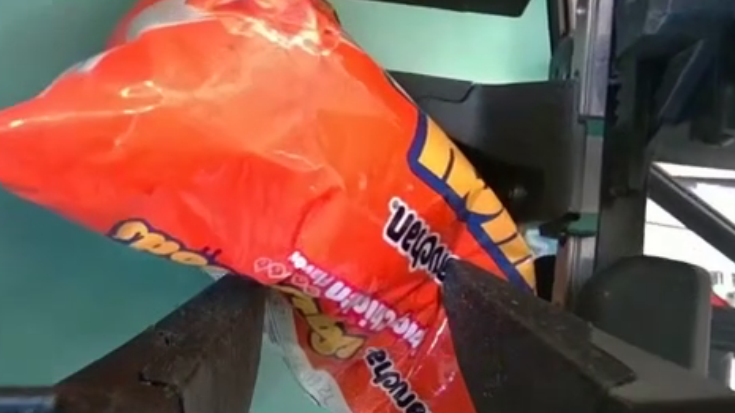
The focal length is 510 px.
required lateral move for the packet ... Left
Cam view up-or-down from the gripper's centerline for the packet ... Up
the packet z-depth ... 7.9 cm
